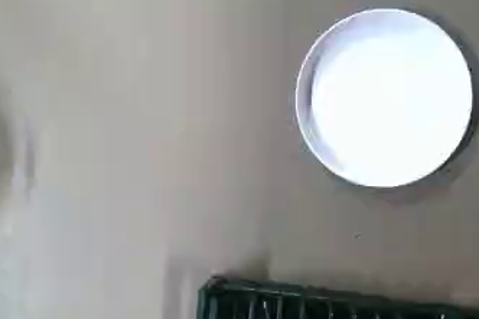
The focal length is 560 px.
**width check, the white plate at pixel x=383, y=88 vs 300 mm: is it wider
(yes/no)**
No.

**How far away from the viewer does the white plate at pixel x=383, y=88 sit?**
0.603 m.

